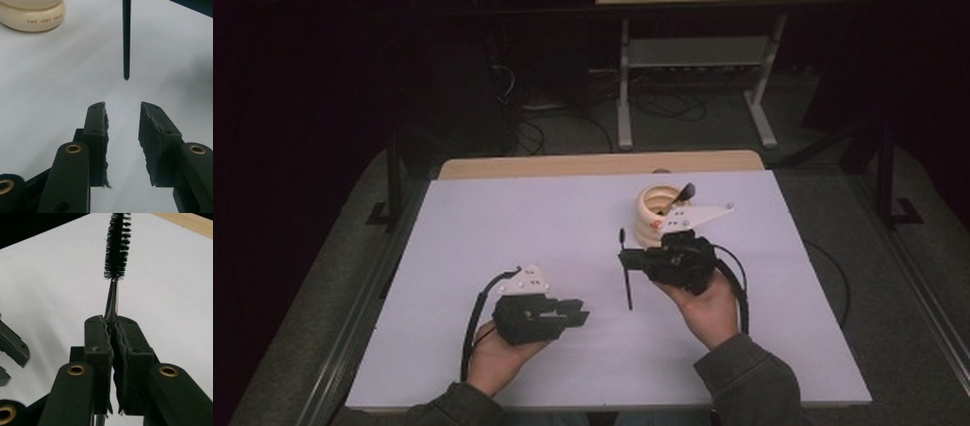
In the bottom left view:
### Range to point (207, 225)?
505 mm or so.

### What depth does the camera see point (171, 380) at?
Looks like 67 mm.

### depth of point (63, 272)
Close to 398 mm.

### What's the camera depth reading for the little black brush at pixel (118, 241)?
Estimated at 95 mm.

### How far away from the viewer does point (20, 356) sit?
Close to 180 mm.

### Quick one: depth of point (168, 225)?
Estimated at 474 mm.

